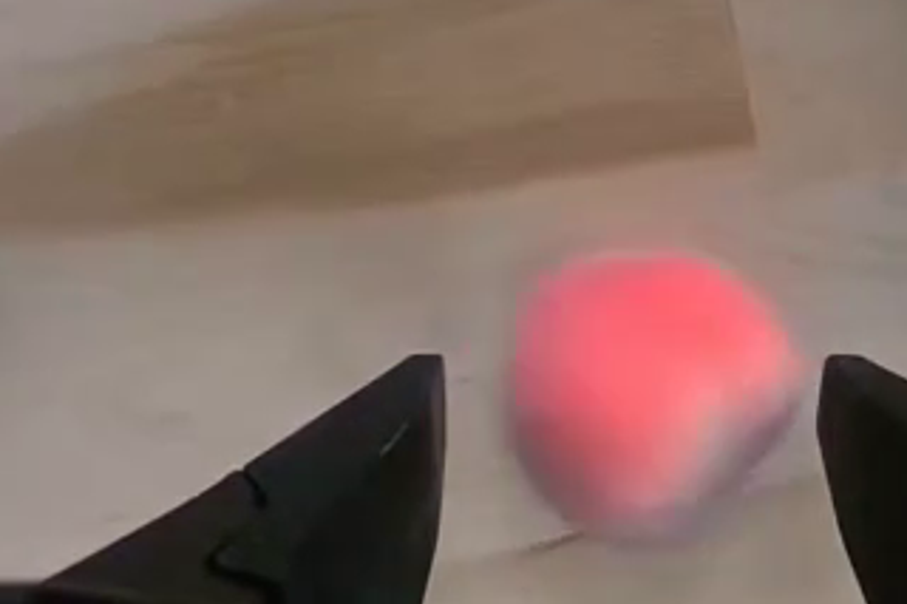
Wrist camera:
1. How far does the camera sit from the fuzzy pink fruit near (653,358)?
about 12.0 cm
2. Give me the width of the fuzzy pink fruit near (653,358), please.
about 4.0 cm
